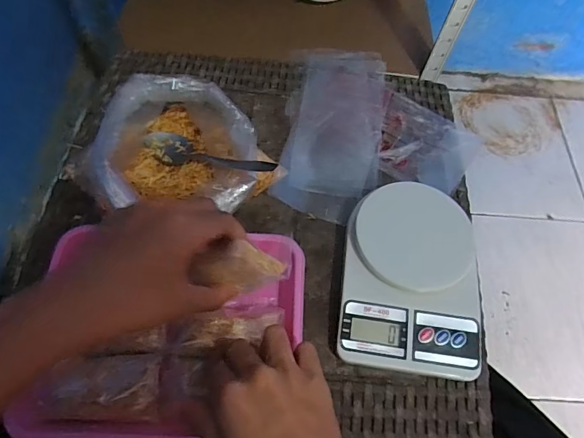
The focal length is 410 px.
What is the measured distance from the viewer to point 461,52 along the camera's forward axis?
1.07 metres

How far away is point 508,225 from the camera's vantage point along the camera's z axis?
3.002ft

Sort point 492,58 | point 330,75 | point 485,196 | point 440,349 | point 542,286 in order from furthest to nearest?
point 492,58 → point 485,196 → point 542,286 → point 330,75 → point 440,349

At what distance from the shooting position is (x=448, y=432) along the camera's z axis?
1.151ft

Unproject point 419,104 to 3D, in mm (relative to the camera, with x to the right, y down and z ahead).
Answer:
(161, -145, 521)

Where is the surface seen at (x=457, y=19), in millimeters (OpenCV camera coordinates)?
(259, -312, 646)

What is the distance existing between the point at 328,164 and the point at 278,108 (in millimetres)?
101

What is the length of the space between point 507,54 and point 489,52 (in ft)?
0.18

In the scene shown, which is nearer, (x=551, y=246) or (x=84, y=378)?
(x=84, y=378)

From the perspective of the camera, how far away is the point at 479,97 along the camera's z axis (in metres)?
1.12

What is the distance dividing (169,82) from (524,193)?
88.5 cm

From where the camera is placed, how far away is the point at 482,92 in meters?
1.13

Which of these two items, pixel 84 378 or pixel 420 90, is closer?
pixel 84 378

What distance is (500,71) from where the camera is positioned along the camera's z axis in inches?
45.07

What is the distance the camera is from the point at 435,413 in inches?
14.07

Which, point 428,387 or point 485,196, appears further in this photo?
point 485,196

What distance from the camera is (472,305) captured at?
1.247 feet

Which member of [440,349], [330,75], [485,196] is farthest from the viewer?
[485,196]

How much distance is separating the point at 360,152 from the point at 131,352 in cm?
30.9

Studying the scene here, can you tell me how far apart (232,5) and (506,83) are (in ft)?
2.60

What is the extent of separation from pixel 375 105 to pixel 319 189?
0.424ft

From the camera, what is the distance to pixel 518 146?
1047mm

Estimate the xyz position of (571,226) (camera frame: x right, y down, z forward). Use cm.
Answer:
(64.3, 1.8, 94.9)
